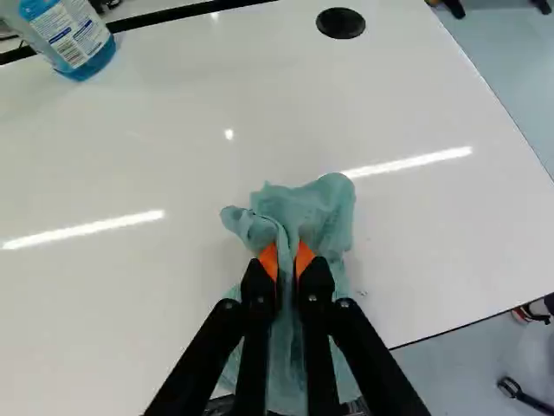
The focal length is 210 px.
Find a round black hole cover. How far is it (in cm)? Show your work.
Location: (339, 22)
Edges: (315, 23), (365, 23)
Apparent size = 365 - 315 = 50 px
Physical size ≈ 9.2 cm
Depth = focal length * physical size / apparent size = 210 * 9.2 / 50 = 38.6 cm
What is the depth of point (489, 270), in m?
0.238
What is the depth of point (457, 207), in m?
0.264
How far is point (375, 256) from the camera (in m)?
0.246
